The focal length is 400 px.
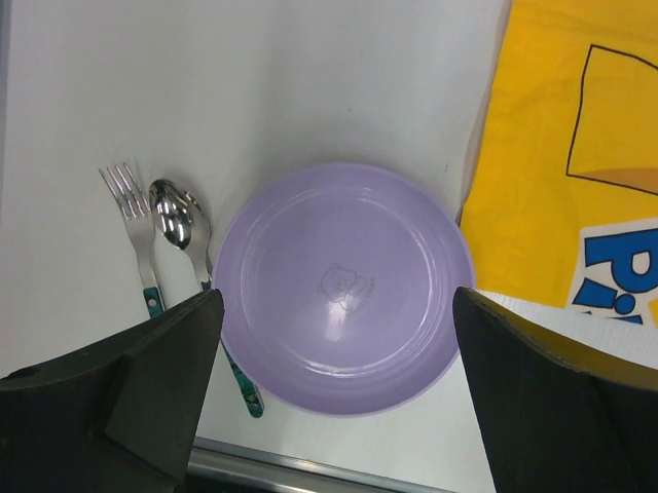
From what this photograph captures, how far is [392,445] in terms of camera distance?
0.351 metres

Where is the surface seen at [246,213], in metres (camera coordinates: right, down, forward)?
(-0.067, -0.026, 0.306)

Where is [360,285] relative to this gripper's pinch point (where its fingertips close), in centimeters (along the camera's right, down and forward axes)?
(2.0, 1.2, 17.7)

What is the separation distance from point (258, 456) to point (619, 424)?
35.8cm

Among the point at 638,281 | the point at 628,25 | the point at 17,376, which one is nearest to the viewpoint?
the point at 17,376

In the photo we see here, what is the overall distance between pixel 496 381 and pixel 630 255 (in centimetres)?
27.7

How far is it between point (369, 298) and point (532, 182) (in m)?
0.154

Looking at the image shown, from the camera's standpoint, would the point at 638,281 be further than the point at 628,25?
Yes

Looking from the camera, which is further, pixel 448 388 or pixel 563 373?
pixel 448 388

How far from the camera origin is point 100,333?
0.347 metres

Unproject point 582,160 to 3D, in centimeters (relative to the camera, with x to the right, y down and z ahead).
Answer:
(18.7, -6.5, 30.0)

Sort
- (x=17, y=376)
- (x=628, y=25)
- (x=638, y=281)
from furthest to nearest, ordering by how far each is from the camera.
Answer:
(x=638, y=281) → (x=628, y=25) → (x=17, y=376)

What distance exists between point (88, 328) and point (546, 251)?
0.388m

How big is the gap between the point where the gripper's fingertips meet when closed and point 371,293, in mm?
181

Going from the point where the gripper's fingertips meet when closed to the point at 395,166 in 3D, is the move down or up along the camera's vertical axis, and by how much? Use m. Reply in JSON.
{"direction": "up", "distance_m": 0.081}

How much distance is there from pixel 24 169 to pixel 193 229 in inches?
6.02

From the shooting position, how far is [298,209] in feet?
1.046

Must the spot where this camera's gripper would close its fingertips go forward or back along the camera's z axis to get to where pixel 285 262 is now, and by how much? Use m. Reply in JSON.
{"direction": "forward", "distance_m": 0.177}

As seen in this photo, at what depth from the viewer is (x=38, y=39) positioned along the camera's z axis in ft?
1.011

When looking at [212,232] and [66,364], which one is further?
[212,232]

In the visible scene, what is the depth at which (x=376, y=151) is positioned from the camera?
1.012 ft

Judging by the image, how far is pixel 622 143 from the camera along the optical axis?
296 mm

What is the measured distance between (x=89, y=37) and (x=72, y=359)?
1.044ft

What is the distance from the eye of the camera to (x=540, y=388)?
0.085 metres

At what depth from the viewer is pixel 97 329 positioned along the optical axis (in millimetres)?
346

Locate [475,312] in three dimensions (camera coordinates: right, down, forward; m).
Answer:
(0.044, 0.020, 0.125)

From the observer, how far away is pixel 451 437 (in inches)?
13.66
